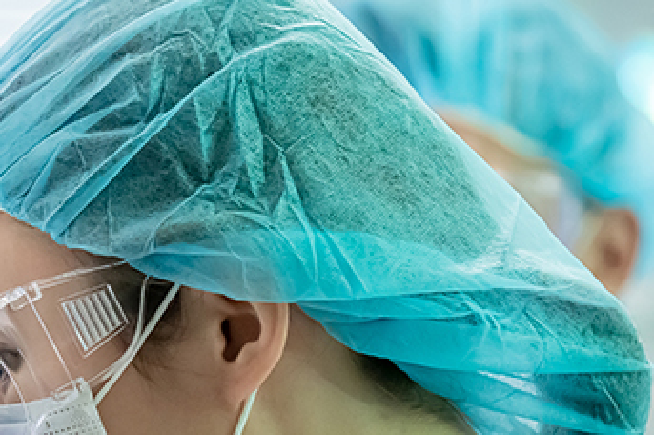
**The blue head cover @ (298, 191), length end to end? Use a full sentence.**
At its longest, the blue head cover @ (298, 191) measures roughly 263 mm.

